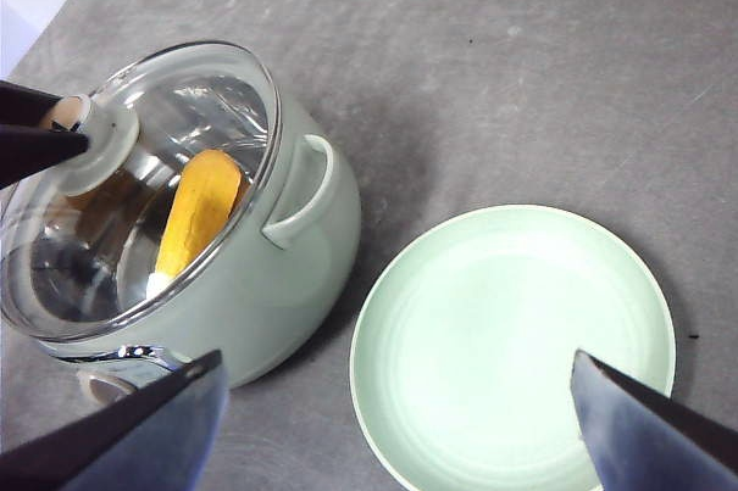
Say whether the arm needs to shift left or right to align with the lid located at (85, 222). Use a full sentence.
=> The lid located at (85, 222) is positioned to the gripper's left.
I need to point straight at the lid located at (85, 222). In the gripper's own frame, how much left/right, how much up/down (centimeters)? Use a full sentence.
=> The sideways and vertical offset from the gripper's axis to the lid located at (85, 222) is 24.6 centimeters left and 5.9 centimeters down.
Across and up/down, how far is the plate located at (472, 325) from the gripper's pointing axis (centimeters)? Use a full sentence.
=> The alignment correction needed for the plate located at (472, 325) in the gripper frame is 5.0 centimeters right and 10.7 centimeters down.
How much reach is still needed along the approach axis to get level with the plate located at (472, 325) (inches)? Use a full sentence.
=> Measured along the approach axis, the fingertips are short of the plate located at (472, 325) by 8.6 inches.
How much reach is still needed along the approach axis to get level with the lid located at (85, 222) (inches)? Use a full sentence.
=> Ignoring sideways offset, the lid located at (85, 222) is ahead of the fingertips along the approach axis by 11.8 inches.
